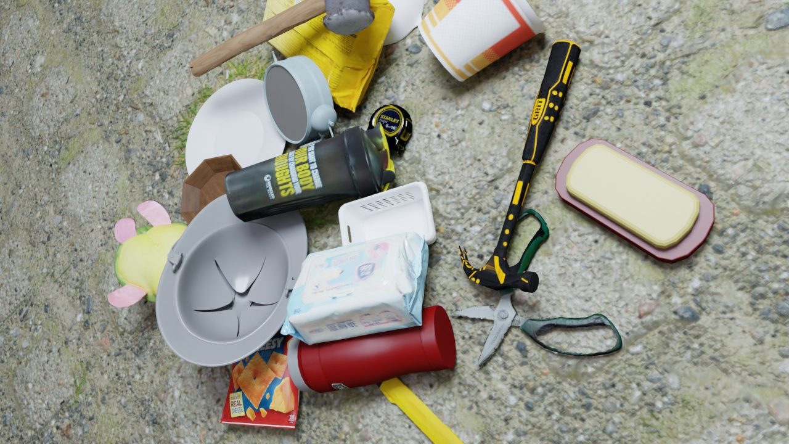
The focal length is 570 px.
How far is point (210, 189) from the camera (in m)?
0.87
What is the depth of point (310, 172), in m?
0.71
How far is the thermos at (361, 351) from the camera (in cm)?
70.9
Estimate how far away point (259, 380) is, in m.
0.77
